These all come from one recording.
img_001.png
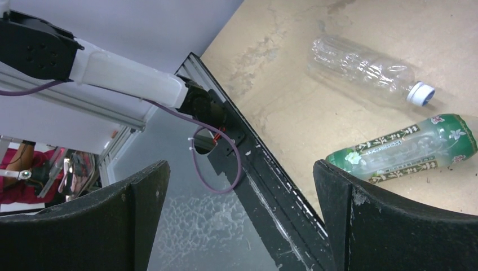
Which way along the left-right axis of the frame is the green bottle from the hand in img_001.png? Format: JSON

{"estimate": "right"}

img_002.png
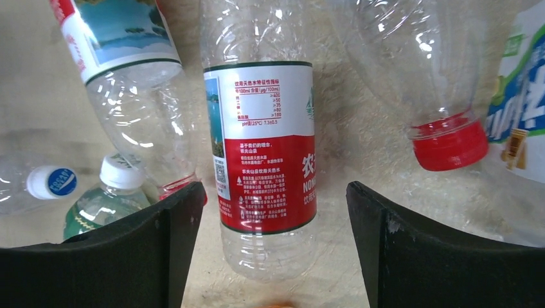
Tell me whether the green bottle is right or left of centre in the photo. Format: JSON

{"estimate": "left"}

